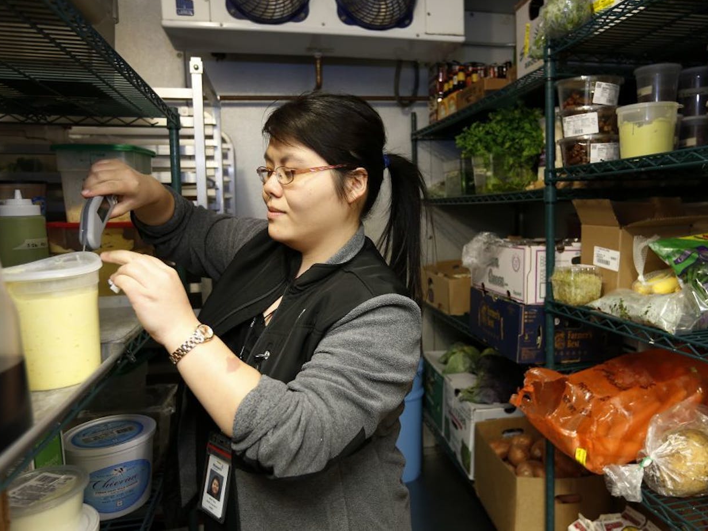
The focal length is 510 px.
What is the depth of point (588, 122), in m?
1.630
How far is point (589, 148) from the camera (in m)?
1.616
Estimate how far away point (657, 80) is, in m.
1.479
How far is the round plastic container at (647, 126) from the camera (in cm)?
141.2
